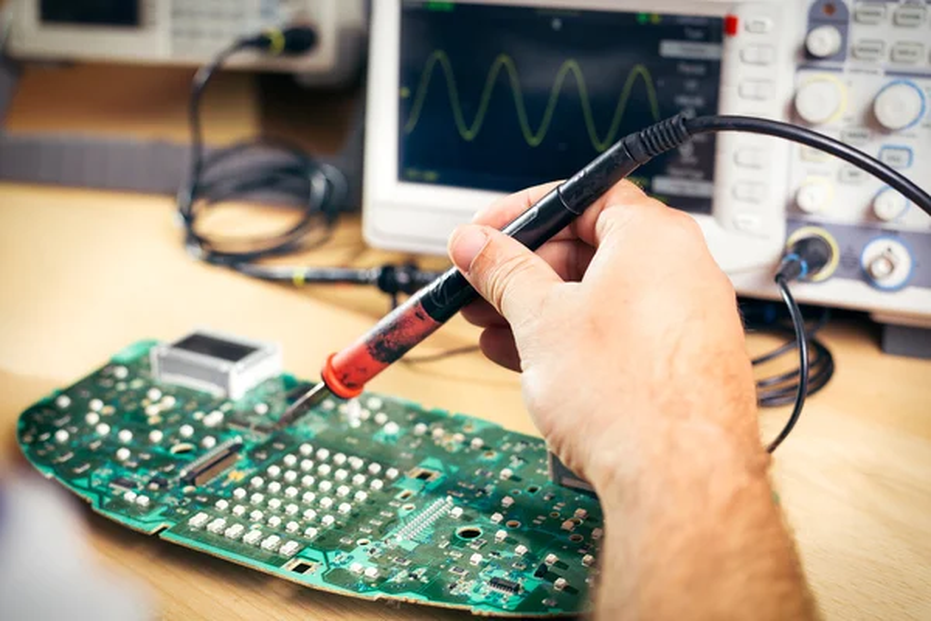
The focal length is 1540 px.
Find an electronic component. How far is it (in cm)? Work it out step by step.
Location: (321, 494)
Edge pixels: (19, 424), (596, 550)
Size in pixels = √((596 − 19)² + (550 − 424)²) = 591 px
Real size ≈ 22.0 cm
Depth = focal length × real size ÷ size in pixels = 1540 × 22.0 ÷ 591 = 57.3 cm
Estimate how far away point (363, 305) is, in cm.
76.1
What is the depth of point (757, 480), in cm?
49.9
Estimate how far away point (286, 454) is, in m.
0.603
